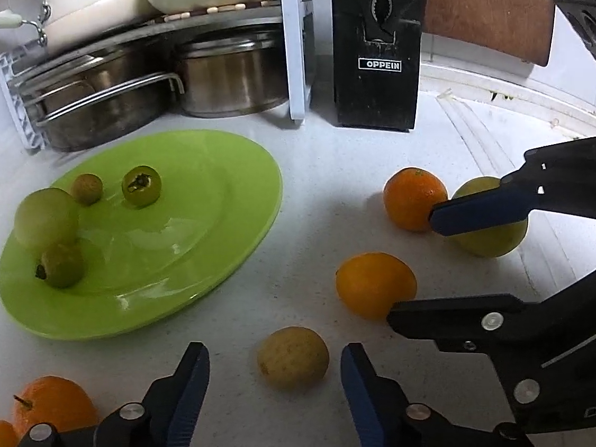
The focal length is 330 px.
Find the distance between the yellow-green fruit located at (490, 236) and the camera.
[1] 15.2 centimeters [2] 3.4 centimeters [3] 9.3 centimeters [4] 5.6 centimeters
1

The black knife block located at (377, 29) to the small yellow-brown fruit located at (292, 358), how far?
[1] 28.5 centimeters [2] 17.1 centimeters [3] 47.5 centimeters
1

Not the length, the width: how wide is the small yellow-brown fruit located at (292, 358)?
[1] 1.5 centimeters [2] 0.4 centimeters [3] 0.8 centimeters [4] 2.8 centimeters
4

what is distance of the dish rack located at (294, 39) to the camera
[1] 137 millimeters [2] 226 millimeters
2

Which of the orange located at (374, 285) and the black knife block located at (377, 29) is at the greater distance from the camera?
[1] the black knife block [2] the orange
1

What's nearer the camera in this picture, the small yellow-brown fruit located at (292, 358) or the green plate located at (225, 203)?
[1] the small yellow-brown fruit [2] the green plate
1

